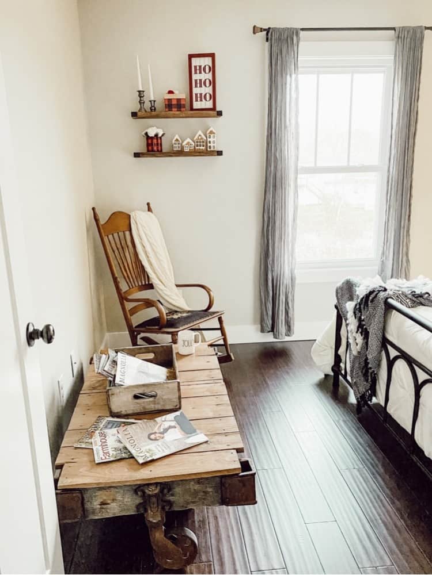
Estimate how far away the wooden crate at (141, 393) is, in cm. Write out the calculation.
Opposite edges: (106, 387), (180, 387)
True size ≈ 29.3 cm
Size in the image = 180 - 106 = 74 px
Focal length ≈ 490 px
Depth = focal length · true size / size in the image = 490 · 29.3 / 74 = 194.0 cm
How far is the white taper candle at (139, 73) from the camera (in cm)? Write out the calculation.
Opposite edges: (137, 55), (140, 90)
True size ≈ 23.7 cm
Size in the image = √((140 - 137)² + (90 - 55)²) = 35 px
Depth = focal length · true size / size in the image = 490 · 23.7 / 35 = 331.8 cm
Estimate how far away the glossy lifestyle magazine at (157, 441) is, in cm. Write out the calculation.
Opposite edges: (118, 431), (208, 441)
True size ≈ 33.2 cm
Size in the image = √((208 - 118)² + (441 - 431)²) = 91 px
Depth = focal length · true size / size in the image = 490 · 33.2 / 91 = 178.8 cm
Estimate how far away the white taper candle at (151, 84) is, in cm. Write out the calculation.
Opposite edges: (149, 64), (152, 99)
True size ≈ 23.9 cm
Size in the image = √((152 - 149)² + (99 - 64)²) = 35 px
Depth = focal length · true size / size in the image = 490 · 23.9 / 35 = 334.6 cm
